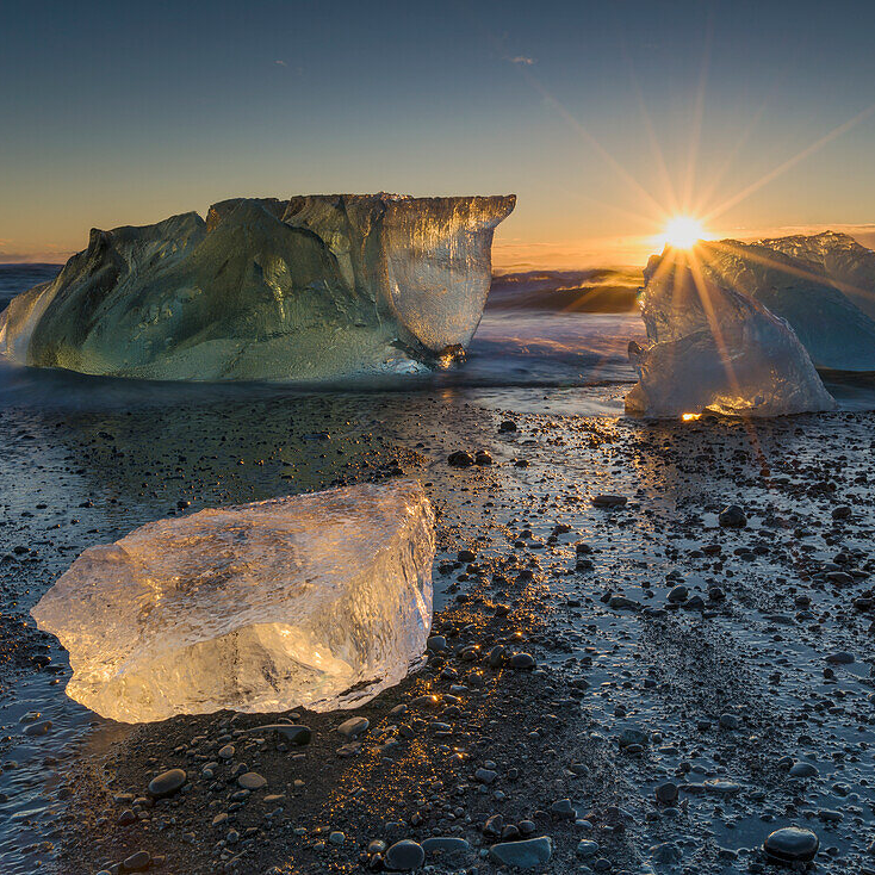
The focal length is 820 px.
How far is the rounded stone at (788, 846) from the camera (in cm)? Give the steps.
Edge pixels: (763, 845), (819, 845)
Physical size ≈ 16.7 cm
Size in the image = 819 − 763 = 56 px
Distance from the camera = focal length × physical size ÷ size in the image = 820 × 16.7 ÷ 56 = 244.5 cm
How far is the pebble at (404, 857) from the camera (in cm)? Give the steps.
Edge pixels: (384, 855), (425, 855)
Physical size ≈ 12.2 cm
Size in the image = 425 − 384 = 41 px
Distance from the camera = focal length × physical size ÷ size in the image = 820 × 12.2 ÷ 41 = 244.0 cm
